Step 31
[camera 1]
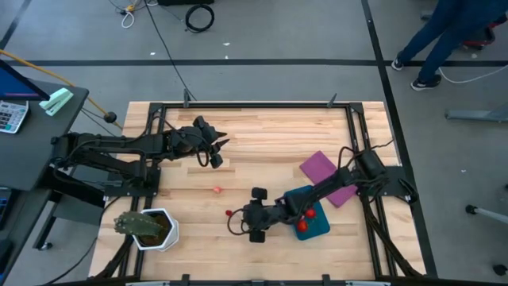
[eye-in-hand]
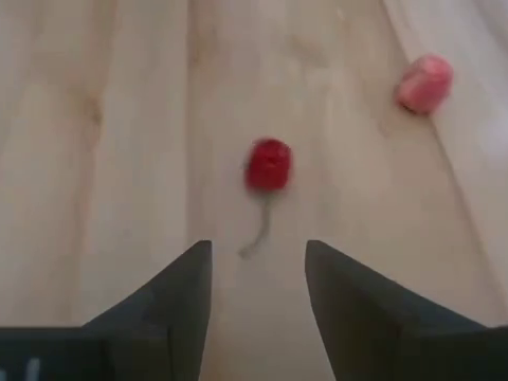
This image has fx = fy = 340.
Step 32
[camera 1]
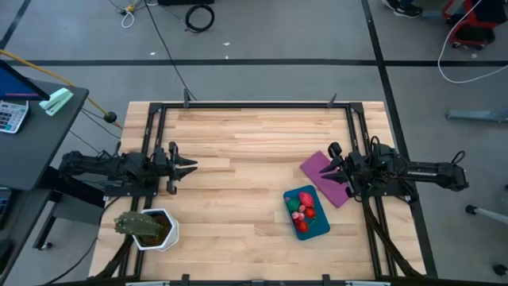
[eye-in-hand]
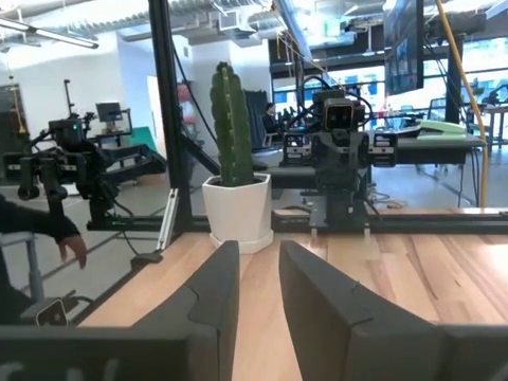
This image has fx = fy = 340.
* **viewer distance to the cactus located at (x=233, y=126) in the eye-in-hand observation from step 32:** 64.1 centimetres.
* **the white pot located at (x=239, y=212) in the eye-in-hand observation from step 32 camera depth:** 64.7 centimetres.
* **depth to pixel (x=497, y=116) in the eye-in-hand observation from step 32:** 514.4 centimetres.
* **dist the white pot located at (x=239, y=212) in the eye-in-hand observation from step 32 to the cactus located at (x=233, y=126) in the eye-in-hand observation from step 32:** 16.1 centimetres.
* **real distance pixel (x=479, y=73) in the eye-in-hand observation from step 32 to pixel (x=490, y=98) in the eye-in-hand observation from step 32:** 39.2 centimetres.
